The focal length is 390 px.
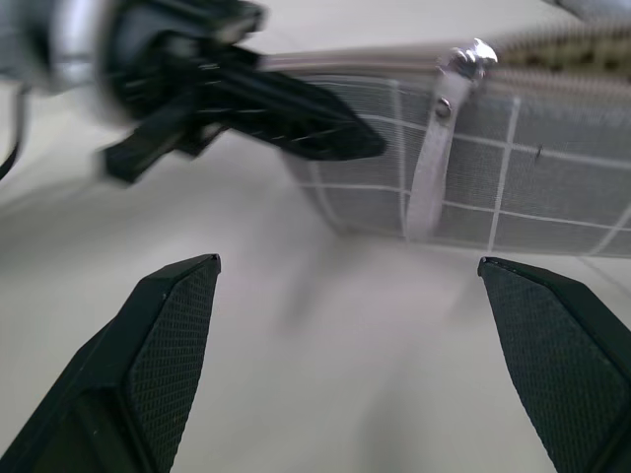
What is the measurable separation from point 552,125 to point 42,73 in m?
0.189

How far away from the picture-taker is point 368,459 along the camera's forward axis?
160 millimetres

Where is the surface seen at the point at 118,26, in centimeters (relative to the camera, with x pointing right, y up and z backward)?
(-6.5, 7.2, -13.1)

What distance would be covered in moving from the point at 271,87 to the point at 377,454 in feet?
0.500

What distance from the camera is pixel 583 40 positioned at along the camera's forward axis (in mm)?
118

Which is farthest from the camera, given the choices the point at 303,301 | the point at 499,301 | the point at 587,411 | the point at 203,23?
the point at 303,301

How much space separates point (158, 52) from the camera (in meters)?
0.133

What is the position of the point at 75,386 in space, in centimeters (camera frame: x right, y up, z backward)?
(-3.4, -2.2, -5.5)

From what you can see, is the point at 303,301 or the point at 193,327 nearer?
the point at 193,327

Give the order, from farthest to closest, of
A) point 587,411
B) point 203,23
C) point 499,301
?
point 203,23 > point 499,301 > point 587,411

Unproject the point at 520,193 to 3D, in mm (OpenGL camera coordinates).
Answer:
(86, 17, -159)

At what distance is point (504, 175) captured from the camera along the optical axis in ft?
0.506

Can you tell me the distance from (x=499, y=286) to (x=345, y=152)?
0.082 m

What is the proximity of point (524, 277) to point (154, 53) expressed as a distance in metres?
0.133

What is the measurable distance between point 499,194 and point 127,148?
0.142 meters

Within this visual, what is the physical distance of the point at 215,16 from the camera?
136mm

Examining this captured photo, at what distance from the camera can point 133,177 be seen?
122 mm

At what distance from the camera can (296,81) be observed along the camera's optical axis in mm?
142

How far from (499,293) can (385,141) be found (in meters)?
0.082

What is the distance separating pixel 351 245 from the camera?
0.755ft

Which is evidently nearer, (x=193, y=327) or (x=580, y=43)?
(x=193, y=327)

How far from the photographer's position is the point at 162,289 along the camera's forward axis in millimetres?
72

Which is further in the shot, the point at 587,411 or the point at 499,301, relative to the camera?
the point at 499,301
